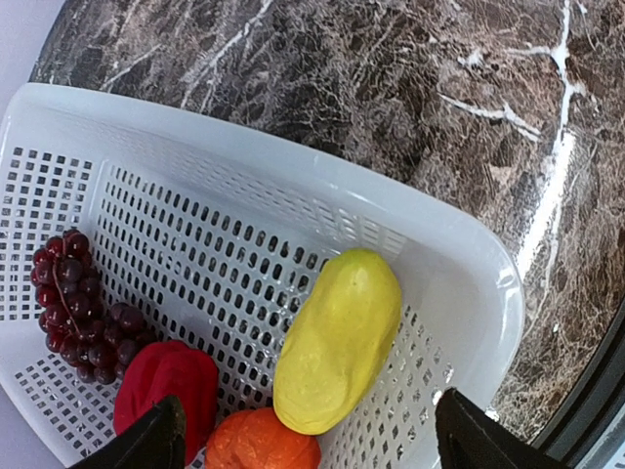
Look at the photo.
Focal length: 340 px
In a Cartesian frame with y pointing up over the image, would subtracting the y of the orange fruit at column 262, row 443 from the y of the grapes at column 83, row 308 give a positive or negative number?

positive

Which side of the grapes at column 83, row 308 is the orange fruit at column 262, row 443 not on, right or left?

left

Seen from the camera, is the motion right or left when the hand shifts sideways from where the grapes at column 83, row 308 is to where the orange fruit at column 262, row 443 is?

right

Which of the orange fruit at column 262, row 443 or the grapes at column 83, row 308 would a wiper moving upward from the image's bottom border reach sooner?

the orange fruit

